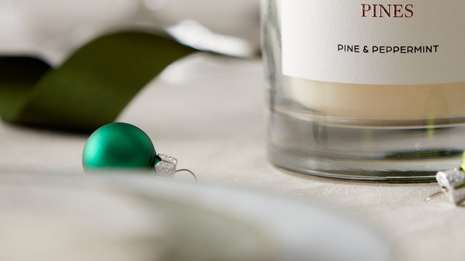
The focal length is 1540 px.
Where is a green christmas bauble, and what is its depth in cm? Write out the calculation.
Pixel: (119, 148)
Endpoints: (84, 149), (153, 147)
Span in the image = √((153 - 84)² + (149 - 147)²) = 69 px
Physical span ≈ 1.9 cm
Depth = focal length · physical span / span in the image = 1540 · 1.9 / 69 = 42.4 cm
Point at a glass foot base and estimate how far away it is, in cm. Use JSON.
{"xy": [382, 145], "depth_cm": 41.1}
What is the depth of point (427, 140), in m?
0.412
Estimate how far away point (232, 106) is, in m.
0.509
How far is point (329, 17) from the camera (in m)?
0.413
